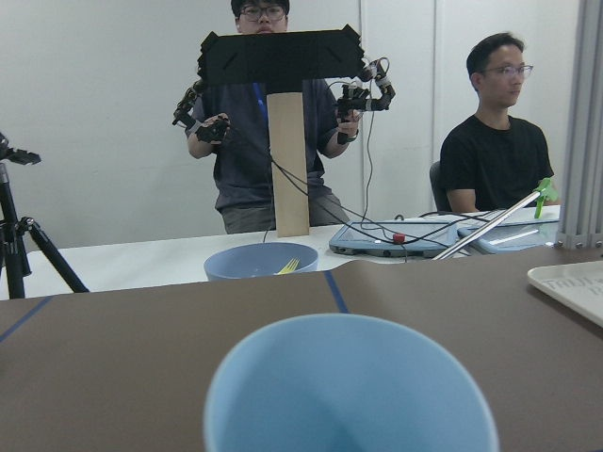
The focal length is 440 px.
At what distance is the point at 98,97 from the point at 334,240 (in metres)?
1.803

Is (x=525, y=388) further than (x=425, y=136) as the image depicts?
No

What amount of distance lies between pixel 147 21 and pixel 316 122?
121.7 centimetres

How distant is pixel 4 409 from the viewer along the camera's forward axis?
1.223 ft

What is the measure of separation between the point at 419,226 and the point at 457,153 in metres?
0.677

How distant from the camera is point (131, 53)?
2248 mm

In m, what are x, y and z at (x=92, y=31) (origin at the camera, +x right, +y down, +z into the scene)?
(-1.055, -0.994, 2.202)

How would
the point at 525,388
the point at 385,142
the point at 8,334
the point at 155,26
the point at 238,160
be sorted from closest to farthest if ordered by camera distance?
1. the point at 525,388
2. the point at 8,334
3. the point at 238,160
4. the point at 155,26
5. the point at 385,142

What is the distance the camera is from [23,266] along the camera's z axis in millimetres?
749

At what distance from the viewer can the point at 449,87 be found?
248.5 centimetres

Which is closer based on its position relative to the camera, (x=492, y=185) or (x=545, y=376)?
(x=545, y=376)

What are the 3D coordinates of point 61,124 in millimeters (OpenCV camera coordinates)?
(-1256, -543, 2285)

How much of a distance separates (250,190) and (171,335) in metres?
1.115

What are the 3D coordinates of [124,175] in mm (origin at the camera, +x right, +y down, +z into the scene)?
(-966, -289, 2390)

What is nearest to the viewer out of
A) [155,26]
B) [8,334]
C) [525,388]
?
[525,388]

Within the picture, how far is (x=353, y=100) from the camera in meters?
1.326

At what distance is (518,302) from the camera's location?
508 mm

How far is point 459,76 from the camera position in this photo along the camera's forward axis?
2478 mm

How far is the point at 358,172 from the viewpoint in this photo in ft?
8.357

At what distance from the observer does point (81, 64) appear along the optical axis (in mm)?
2231

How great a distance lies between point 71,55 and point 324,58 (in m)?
1.687

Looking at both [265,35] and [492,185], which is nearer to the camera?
[265,35]

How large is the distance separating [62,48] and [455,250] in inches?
87.09
